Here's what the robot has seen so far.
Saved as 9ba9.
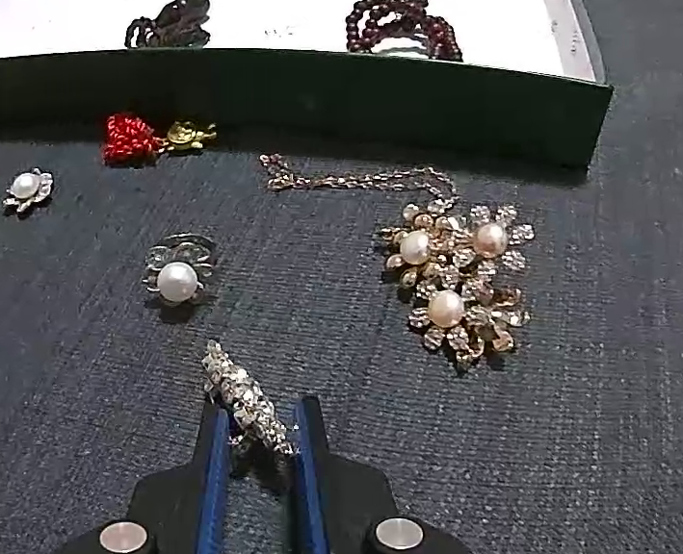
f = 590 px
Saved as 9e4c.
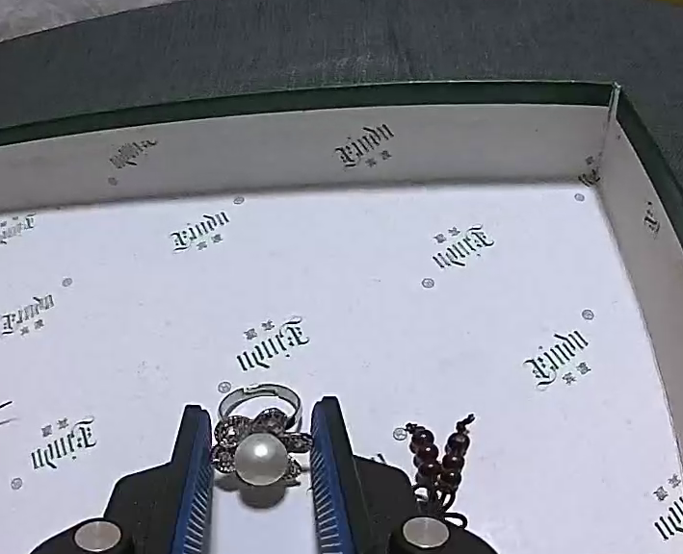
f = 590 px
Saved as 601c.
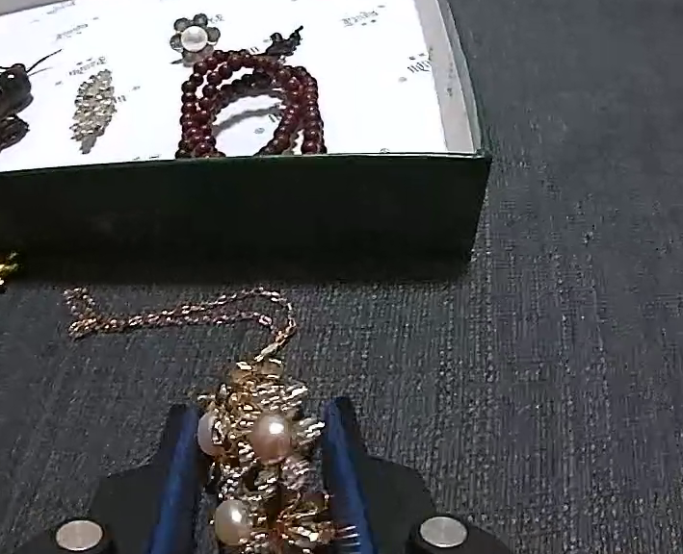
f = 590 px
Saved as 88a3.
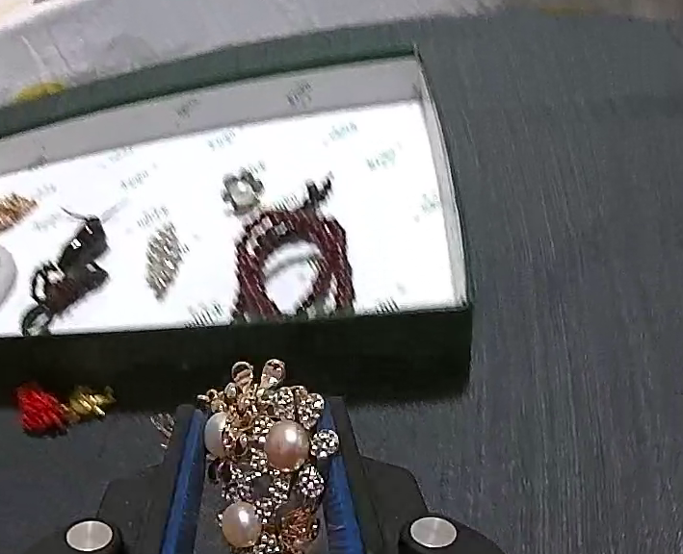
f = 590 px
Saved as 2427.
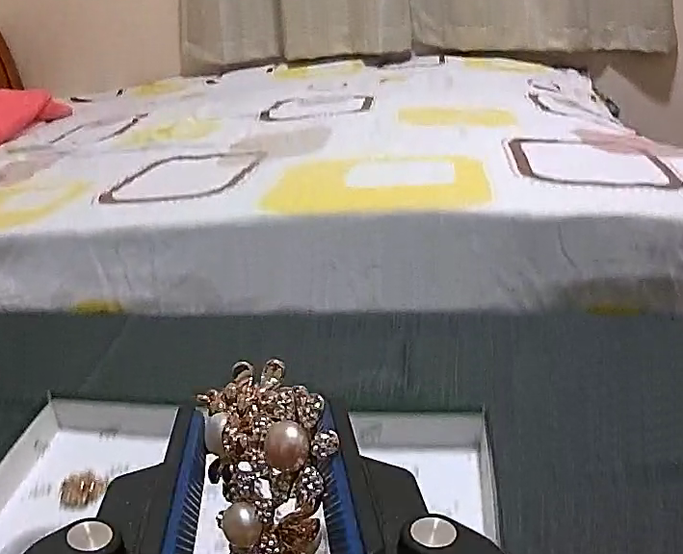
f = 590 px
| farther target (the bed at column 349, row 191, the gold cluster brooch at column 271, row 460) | bed |
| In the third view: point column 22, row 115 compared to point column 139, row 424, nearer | point column 139, row 424 |
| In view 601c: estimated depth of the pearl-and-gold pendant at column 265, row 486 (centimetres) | 11.2 |
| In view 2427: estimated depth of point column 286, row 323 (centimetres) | 58.0 |
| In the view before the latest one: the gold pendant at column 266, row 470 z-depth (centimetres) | 11.1 |
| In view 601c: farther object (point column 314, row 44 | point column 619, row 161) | point column 314, row 44 |
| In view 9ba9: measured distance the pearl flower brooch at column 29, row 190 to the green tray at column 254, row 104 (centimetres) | 8.6 |
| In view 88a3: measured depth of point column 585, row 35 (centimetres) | 41.6 |
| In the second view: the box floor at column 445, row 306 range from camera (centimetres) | 15.1 |
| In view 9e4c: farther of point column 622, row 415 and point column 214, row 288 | point column 214, row 288 |
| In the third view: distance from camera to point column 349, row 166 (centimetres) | 13.5 |
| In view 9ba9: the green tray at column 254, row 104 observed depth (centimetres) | 19.7 |
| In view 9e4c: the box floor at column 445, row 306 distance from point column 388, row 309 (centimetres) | 1.5 |
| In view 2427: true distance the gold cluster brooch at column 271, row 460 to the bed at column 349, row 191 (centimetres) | 55.6 |
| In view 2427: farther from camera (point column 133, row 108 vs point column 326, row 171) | point column 133, row 108 |
